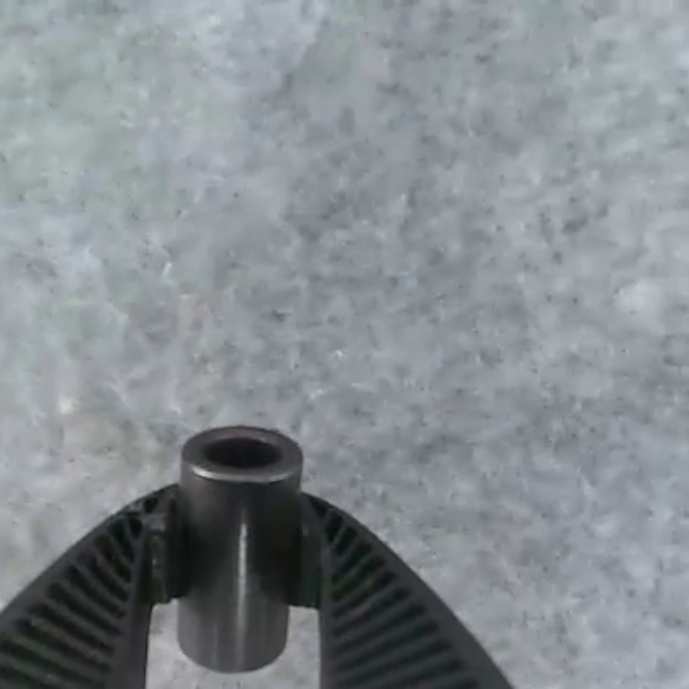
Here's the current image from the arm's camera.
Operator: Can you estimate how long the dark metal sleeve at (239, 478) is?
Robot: Approximately 1.6 in
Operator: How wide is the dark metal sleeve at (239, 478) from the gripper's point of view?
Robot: Approximately 0.7 in
